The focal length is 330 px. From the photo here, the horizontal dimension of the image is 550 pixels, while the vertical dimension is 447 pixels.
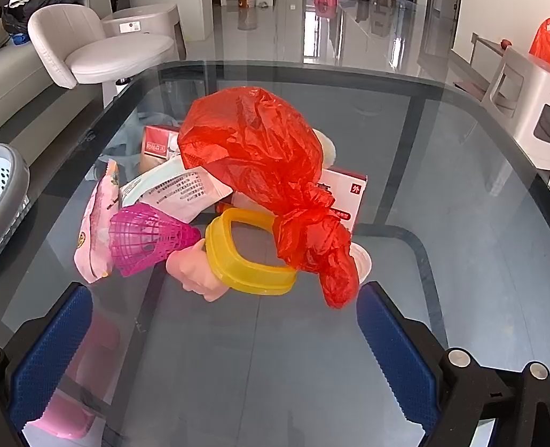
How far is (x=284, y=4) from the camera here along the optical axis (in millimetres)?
3681

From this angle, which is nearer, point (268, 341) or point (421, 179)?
point (268, 341)

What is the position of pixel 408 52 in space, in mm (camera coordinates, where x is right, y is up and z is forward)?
(1341, 1581, 2645)

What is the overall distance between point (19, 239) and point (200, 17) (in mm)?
2301

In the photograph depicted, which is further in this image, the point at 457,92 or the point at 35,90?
the point at 35,90

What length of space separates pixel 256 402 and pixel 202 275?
0.306ft

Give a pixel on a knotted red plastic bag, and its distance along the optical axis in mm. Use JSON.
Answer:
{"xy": [255, 154], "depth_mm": 184}

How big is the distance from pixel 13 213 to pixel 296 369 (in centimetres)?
29.8

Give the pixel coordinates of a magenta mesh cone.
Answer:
[146,242]

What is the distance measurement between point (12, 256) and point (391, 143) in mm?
471

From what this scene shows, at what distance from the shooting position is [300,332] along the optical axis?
0.746 feet

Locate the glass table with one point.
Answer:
(463, 212)

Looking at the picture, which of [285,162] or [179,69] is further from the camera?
[179,69]

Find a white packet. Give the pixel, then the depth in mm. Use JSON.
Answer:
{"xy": [175, 188], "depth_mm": 241}

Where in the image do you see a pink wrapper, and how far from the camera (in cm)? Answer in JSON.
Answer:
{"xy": [97, 228], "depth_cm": 23.6}

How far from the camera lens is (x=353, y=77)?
56.9cm

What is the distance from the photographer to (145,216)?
0.23 m

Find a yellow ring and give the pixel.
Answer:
(250,266)

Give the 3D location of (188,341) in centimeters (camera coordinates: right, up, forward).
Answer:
(-5.9, -8.5, 21.7)

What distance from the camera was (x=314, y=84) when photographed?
0.56 metres

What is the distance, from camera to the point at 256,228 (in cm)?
28.3

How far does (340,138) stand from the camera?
425mm

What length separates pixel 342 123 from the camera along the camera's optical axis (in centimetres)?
45.5
